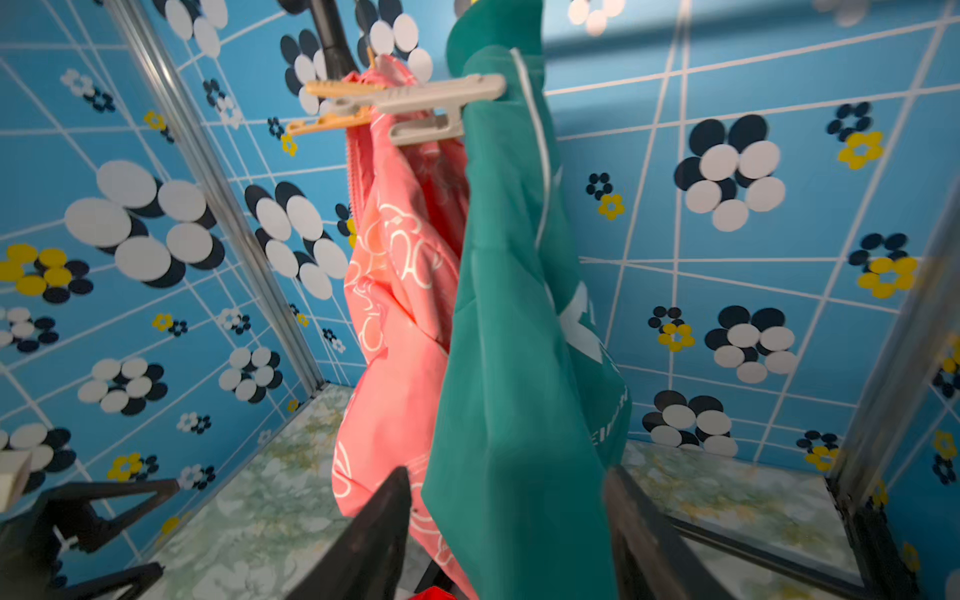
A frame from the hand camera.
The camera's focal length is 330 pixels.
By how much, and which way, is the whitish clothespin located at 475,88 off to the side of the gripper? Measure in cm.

2.0 left

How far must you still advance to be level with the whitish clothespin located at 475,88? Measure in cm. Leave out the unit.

15.5

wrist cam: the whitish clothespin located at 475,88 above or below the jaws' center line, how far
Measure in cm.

10.0 up

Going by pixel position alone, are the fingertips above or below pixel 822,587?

above

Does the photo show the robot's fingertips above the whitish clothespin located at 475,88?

no

